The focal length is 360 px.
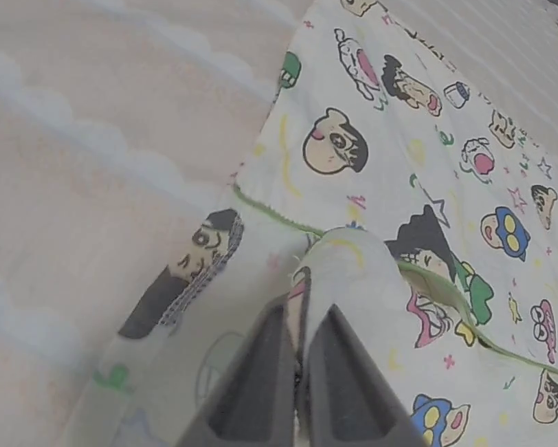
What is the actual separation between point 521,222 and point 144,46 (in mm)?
308

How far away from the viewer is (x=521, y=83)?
15.61 inches

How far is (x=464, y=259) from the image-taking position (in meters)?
0.215

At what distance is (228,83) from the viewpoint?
0.178m

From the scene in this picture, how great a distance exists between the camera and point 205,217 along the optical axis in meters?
0.151

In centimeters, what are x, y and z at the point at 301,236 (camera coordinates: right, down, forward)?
(1.0, 0.6, 16.4)

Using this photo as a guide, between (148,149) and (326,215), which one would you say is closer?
(148,149)

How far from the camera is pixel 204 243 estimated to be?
14.5cm

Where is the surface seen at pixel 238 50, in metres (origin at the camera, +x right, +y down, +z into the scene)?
(-0.025, -0.098, 0.187)

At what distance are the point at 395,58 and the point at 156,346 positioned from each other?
0.846 feet

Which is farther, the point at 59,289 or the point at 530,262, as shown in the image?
the point at 530,262

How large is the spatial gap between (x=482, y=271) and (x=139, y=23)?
25.8 cm

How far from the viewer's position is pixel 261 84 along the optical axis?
0.614 feet

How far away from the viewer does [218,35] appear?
7.28 inches

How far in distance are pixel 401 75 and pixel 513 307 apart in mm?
192

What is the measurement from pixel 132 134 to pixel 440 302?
170 mm

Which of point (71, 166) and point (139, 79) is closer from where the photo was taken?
point (71, 166)

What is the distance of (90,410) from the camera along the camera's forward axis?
0.113 metres

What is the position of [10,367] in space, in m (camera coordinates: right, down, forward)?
(-0.089, 0.054, 0.105)

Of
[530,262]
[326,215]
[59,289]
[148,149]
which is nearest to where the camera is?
[59,289]

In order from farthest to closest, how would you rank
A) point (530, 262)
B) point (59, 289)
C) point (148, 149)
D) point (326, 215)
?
point (530, 262), point (326, 215), point (148, 149), point (59, 289)

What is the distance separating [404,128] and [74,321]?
218 millimetres

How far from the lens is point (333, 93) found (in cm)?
20.2
